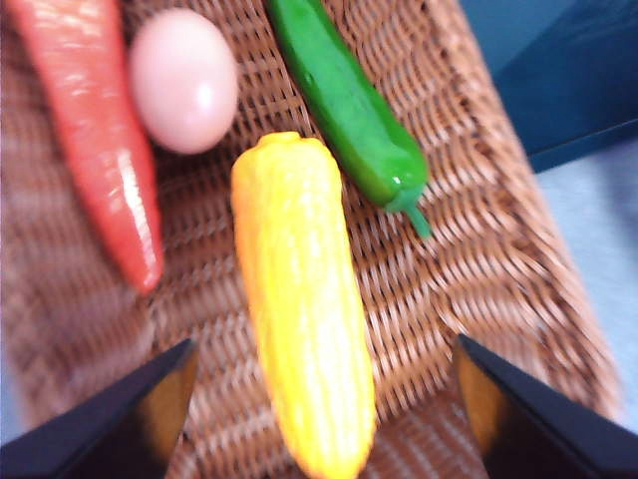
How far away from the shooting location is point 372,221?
8.67 inches

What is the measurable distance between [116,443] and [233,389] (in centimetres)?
12.0

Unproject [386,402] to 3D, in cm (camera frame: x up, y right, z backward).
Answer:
(-7.6, 2.8, -21.3)

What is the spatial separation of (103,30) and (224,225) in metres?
0.089

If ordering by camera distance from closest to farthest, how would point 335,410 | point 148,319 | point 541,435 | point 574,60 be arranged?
point 541,435, point 335,410, point 148,319, point 574,60

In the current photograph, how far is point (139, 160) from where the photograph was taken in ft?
0.598

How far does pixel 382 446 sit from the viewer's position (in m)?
0.197

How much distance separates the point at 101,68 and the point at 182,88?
0.030 metres

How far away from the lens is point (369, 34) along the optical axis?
0.705ft

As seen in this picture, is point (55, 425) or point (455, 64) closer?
point (55, 425)

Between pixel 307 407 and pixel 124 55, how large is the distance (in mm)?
154

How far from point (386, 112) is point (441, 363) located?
12.0 cm

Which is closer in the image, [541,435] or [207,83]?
[541,435]

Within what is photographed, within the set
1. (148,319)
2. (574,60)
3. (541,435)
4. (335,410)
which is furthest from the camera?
(574,60)

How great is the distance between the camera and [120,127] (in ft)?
0.578

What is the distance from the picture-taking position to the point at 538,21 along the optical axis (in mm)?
262

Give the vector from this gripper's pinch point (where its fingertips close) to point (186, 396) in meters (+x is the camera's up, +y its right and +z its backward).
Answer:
(-0.010, -0.036, 0.008)

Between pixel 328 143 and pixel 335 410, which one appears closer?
pixel 335 410

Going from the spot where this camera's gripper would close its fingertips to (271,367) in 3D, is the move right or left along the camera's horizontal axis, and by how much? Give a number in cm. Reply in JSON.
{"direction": "left", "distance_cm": 2.2}

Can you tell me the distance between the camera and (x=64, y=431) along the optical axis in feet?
0.256

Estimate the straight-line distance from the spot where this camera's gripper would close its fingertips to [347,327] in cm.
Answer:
4.5

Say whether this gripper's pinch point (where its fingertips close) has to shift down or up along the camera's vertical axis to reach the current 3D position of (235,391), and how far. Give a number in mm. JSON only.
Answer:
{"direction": "down", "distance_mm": 37}

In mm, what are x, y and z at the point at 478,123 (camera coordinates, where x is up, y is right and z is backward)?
(47, 61, -182)

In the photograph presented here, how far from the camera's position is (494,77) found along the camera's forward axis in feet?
0.823

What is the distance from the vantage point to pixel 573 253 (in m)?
0.244

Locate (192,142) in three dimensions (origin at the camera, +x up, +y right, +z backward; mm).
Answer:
(41, -56, -190)

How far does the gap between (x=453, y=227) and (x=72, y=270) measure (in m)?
0.154
